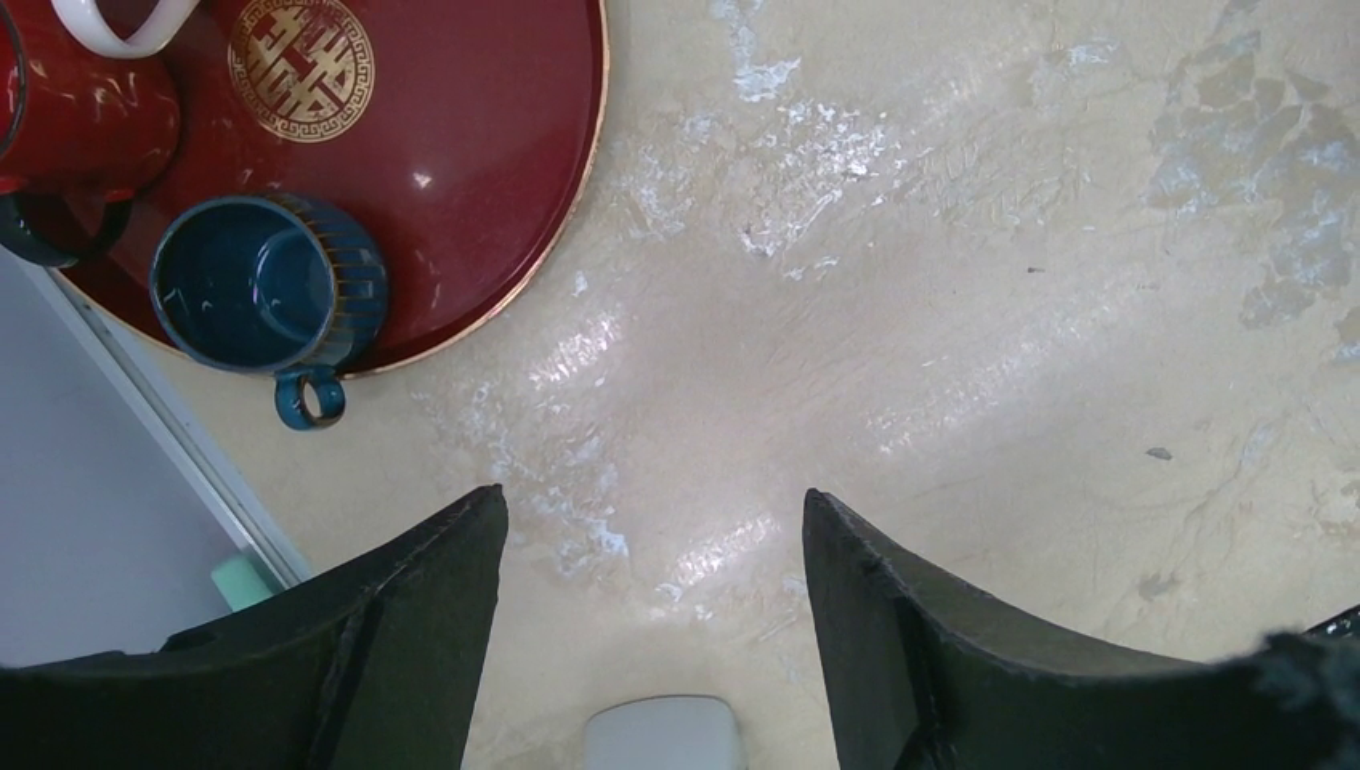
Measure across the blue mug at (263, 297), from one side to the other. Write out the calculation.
True size ≈ 8.1 cm
Edge pixels: (229, 369), (310, 199)
Apparent size = √((310 - 229)² + (369 - 199)²) = 188 px
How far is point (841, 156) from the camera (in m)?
0.34
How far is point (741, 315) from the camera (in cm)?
35.6
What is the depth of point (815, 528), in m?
0.13
